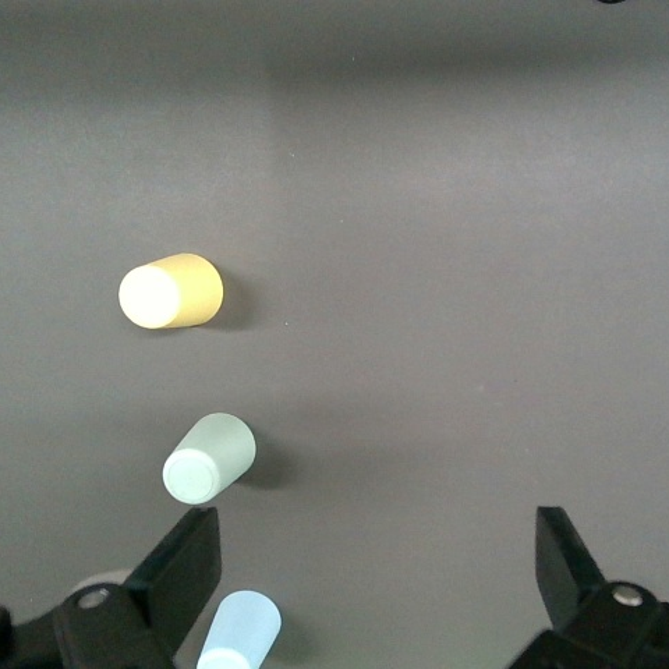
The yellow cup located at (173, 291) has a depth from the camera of 0.484 m.
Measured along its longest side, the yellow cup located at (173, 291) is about 0.102 m.
